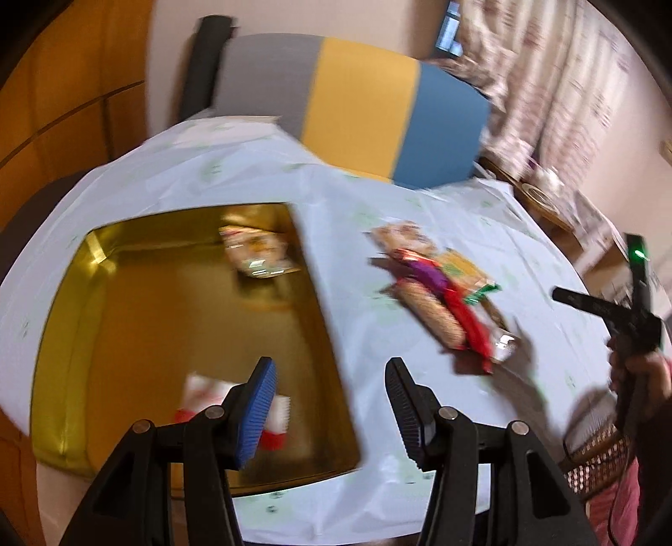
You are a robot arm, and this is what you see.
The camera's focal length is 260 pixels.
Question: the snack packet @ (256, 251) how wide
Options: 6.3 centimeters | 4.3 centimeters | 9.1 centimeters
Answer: 6.3 centimeters

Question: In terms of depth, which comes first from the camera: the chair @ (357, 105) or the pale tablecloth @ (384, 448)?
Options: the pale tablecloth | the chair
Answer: the pale tablecloth

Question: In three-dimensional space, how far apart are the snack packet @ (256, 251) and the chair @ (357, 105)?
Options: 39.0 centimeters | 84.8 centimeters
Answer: 84.8 centimeters

